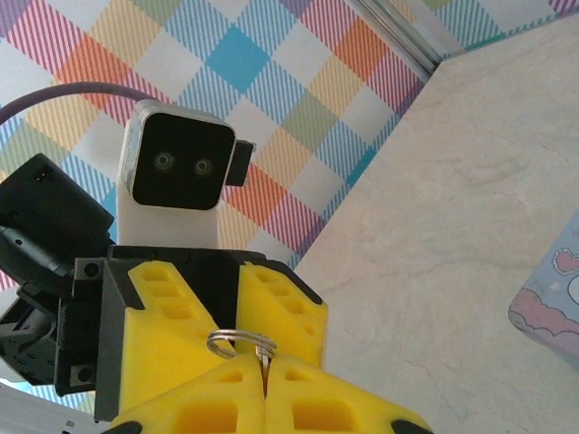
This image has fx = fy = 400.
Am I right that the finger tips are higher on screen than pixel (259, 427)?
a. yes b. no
a. yes
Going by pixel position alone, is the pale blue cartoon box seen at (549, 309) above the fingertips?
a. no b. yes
b. yes
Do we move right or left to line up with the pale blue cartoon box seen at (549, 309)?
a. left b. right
b. right
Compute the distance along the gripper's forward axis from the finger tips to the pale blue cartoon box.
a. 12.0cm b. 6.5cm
a. 12.0cm
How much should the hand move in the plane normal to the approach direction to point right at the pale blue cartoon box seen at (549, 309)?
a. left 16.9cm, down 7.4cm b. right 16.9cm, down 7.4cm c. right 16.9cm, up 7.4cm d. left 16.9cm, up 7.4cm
b. right 16.9cm, down 7.4cm
